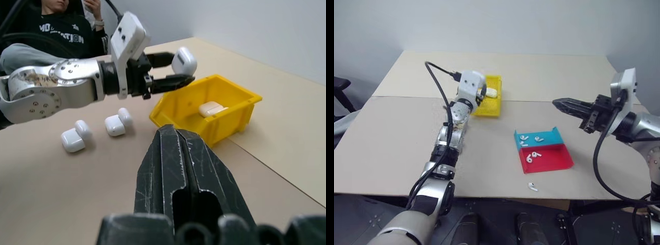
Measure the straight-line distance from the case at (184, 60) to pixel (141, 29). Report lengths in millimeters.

97 millimetres

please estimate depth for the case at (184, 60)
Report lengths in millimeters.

325 millimetres

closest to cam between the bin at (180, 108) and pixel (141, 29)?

Pixel (141, 29)

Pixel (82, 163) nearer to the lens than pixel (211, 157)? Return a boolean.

False

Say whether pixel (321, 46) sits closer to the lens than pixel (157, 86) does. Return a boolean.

False

